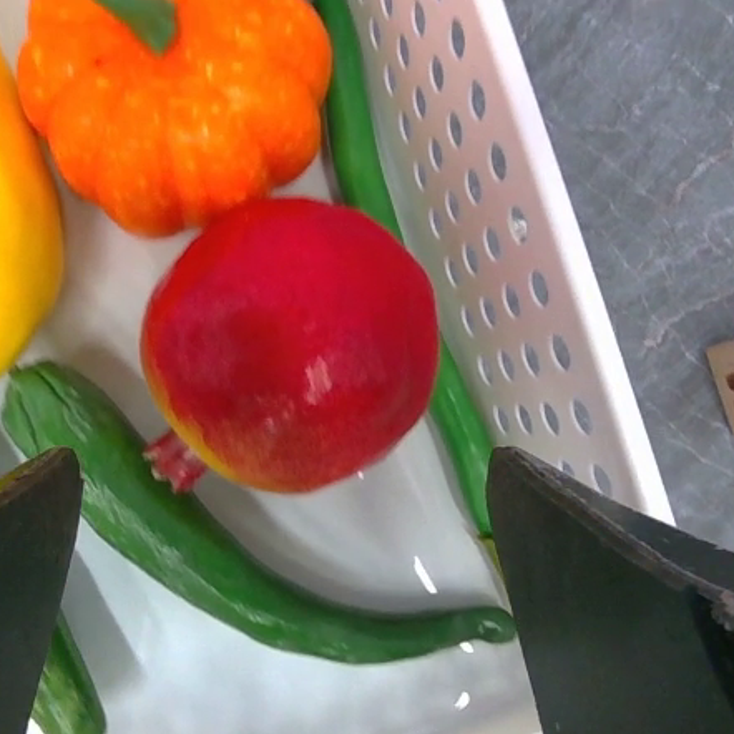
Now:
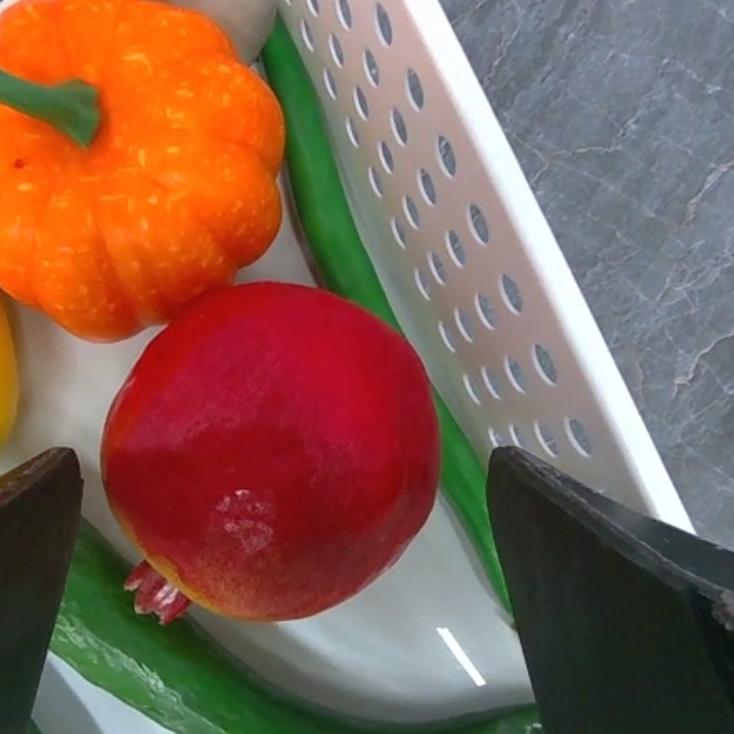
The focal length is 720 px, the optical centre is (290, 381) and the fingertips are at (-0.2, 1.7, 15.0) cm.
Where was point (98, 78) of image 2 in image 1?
out of view
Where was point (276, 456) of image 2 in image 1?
[296, 350]
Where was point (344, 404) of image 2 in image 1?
[360, 312]
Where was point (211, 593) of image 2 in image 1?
[231, 453]
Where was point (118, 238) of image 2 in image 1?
[180, 139]
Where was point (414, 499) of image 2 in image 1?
[412, 392]
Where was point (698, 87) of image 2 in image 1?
[699, 83]
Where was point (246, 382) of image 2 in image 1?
[275, 285]
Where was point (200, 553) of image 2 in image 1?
[226, 415]
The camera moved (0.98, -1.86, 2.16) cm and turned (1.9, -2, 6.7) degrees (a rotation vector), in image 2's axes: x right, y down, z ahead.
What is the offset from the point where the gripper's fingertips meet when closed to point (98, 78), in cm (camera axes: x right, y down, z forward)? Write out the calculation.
Same point in image 1: out of view, so can't triangulate
Depth ≈ 15.4 cm
Right of the camera = (x − centre x) × depth ÷ focal length = (98 − 290) × 15.4 ÷ 720 = -4.1 cm
Down from the camera = (y − centre y) × depth ÷ focal length = (78 − 381) × 15.4 ÷ 720 = -6.5 cm
Offset = (right, down, depth) − fingertips = (-4.1, -6.5, 15.4) − (-0.2, 1.7, 15.0) = (-3.9, -8.2, 0.4) cm
If I closed now, would that point be between the fingertips? no
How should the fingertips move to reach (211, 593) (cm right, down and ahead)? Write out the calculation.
Same point in image 1: (231, 453)
Lens distortion: small
Corrected for the turn = (231, 453) rotated by (-1.9, 2, -6.7) degrees = (266, 482)
Disparity in y = 482 − 593 = -111 px
Pixels from centre = 482 − 381 = 101 px
Depth = (focal length × move down − pixels from centre × move ahead) ÷ disparity = (720 × (-1.86) − 101 × 2.16) ÷ (-111) = (-1339.2 − 218.16) ÷ (-111) = -1557.36 ÷ (-111) = 14.0 cm
Right of the camera = (x − centre x) × depth ÷ focal length = (211 − 290) × 14.0 ÷ 720 = -1.5 cm
Down from the camera = (y − centre y) × depth ÷ focal length = (593 − 381) × 14.0 ÷ 720 = 4.1 cm
Offset = (right, down, depth) − fingertips = (-1.5, 4.1, 14.0) − (-0.2, 1.7, 15.0) = (-1.3, 2.4, -1.0) cm
If I closed now, would that point be between the fingertips? yes
